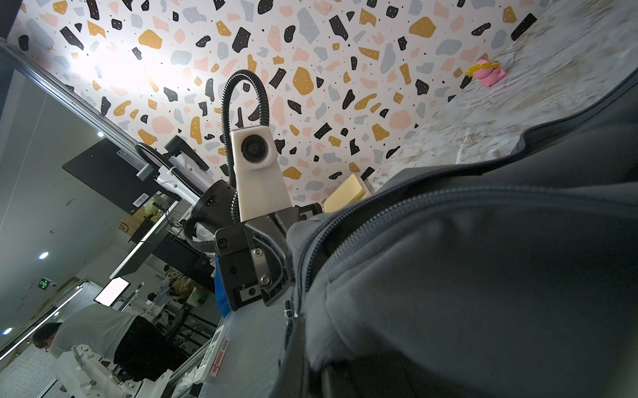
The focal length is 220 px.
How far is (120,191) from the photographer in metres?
0.749

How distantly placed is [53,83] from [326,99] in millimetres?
753

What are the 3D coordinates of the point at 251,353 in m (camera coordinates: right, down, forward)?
(-0.146, 0.341, 0.519)

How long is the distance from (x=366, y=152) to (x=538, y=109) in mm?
392

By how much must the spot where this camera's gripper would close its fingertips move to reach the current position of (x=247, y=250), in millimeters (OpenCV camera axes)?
(-56, -8, 96)

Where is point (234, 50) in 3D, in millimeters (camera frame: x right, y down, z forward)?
(-213, -369, 597)

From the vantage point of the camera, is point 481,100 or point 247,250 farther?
point 481,100

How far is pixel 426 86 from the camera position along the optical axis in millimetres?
609

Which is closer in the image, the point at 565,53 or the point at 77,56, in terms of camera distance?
the point at 565,53

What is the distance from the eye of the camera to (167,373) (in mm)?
809

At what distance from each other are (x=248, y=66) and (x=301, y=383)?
27.29 inches

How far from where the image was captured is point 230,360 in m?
0.576

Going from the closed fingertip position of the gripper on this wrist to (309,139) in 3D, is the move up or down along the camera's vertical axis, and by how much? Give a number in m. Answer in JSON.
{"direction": "up", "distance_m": 0.216}

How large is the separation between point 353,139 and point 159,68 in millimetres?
576

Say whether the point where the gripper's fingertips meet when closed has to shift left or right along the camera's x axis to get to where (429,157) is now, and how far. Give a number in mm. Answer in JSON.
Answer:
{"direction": "right", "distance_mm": 244}

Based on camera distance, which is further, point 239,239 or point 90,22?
point 90,22

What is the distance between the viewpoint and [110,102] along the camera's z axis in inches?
25.50

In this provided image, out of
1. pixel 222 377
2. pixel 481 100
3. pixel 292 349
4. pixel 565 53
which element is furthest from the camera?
pixel 222 377

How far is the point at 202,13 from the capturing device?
56.9cm

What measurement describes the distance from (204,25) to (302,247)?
0.698 m

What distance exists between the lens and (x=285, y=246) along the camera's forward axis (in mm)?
132

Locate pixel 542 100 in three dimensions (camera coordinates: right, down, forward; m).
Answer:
(0.348, -0.138, 0.340)

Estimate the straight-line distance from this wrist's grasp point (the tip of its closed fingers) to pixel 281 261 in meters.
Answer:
0.045

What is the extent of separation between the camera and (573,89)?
311 mm

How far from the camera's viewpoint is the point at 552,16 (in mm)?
451

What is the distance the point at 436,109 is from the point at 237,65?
565 mm

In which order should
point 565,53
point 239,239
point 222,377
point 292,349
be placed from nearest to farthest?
1. point 292,349
2. point 239,239
3. point 565,53
4. point 222,377
